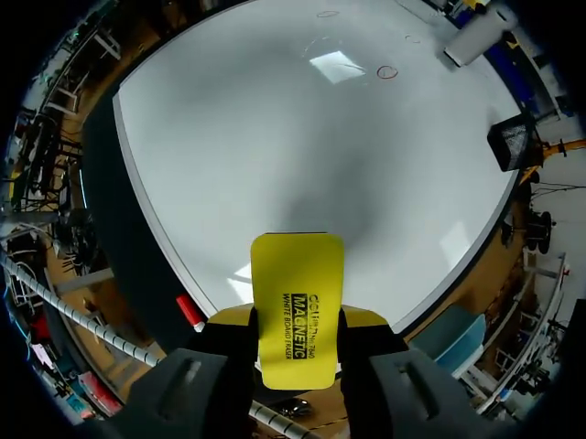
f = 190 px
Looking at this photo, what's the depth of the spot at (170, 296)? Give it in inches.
approx. 7in
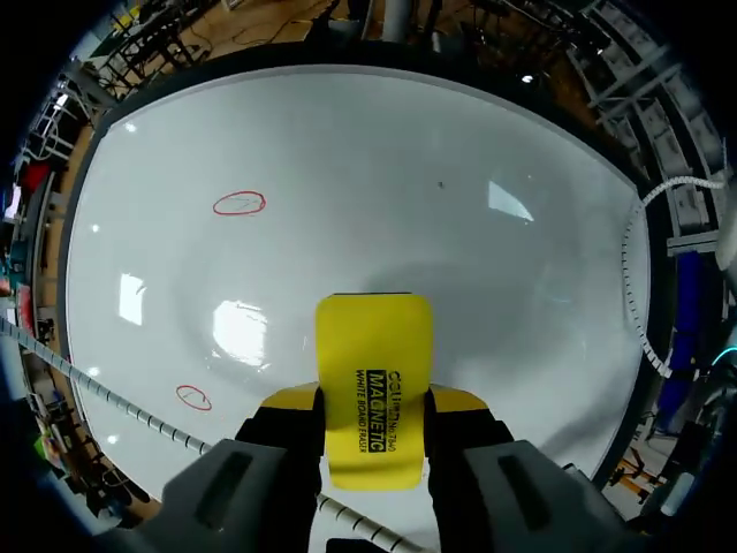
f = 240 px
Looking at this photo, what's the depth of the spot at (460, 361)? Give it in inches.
approx. 6in
